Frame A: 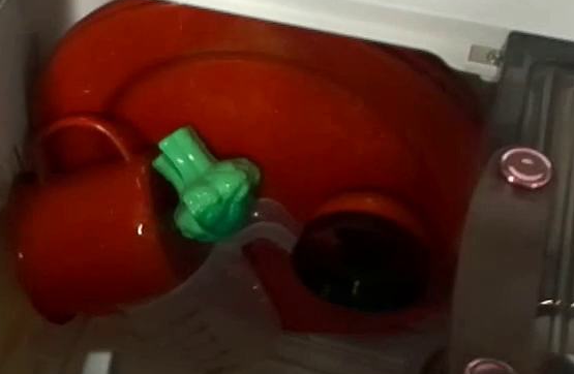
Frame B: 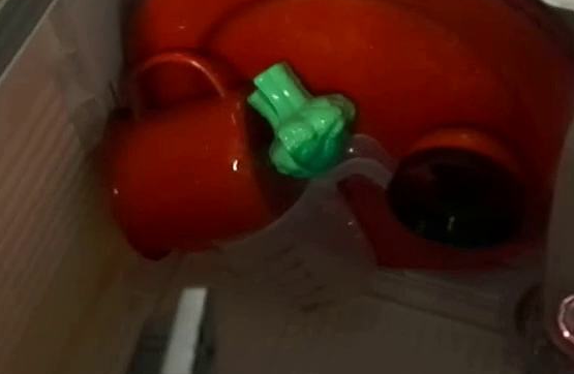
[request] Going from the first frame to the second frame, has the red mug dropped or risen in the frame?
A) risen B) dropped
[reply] A
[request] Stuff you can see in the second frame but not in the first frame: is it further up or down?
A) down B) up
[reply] A
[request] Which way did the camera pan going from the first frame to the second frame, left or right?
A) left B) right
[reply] A
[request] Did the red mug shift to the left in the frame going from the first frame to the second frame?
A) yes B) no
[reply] B
